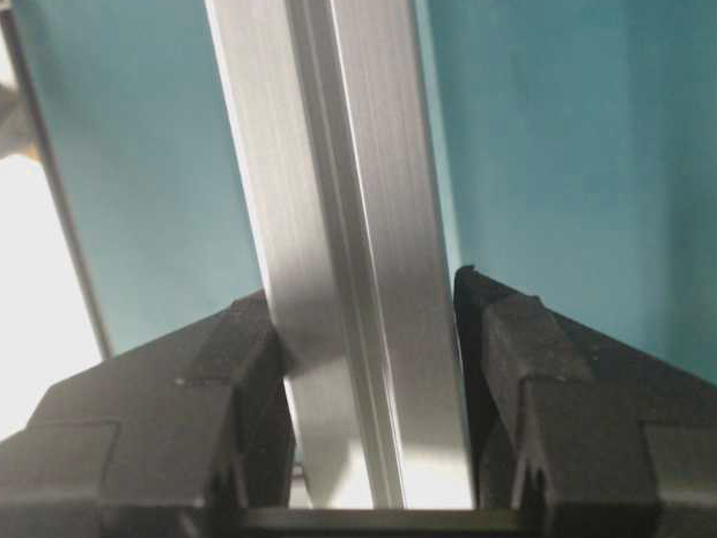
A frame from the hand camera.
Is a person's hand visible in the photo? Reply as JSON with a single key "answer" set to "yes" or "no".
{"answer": "no"}
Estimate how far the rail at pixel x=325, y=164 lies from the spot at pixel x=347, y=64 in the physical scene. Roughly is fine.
The real-world distance between the spot at pixel x=347, y=64 and the rail at pixel x=325, y=164 is approximately 15 millimetres.
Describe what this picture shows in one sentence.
The dark jaws of a gripper are on either side of a long, brushed silver handle, in front of smooth teal panels.
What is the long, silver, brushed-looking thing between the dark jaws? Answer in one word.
Handle
